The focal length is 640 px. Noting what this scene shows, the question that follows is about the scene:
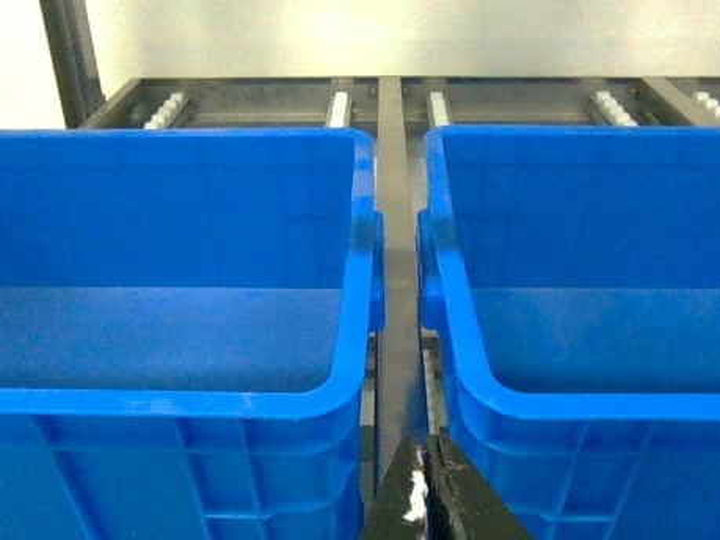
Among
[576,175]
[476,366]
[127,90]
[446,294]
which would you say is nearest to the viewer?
[476,366]

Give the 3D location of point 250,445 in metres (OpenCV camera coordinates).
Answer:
(-0.048, 0.077, 0.272)

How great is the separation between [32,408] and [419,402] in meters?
0.281

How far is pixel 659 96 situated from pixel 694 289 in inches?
21.99

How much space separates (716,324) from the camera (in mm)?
564

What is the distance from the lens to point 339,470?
30.8cm

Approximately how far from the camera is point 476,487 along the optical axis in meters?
0.082

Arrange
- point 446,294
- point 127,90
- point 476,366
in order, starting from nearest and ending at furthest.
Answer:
point 476,366, point 446,294, point 127,90

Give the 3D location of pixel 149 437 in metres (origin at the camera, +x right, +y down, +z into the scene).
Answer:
(-0.092, 0.073, 0.271)

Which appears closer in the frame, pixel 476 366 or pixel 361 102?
pixel 476 366

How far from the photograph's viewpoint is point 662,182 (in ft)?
1.770

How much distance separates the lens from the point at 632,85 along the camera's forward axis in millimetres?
1131

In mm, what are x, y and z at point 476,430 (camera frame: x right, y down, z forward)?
(52, 72, 277)

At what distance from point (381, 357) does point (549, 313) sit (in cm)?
17.1

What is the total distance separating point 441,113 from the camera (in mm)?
1046

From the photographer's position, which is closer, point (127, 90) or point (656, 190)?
point (656, 190)

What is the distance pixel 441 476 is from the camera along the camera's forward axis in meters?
0.084

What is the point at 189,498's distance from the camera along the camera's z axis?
0.298 m

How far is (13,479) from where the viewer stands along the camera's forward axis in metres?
0.294

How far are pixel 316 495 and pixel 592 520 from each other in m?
0.136

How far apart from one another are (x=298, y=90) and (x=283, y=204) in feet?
2.138

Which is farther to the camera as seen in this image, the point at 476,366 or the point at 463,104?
the point at 463,104

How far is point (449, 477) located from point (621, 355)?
0.500 metres
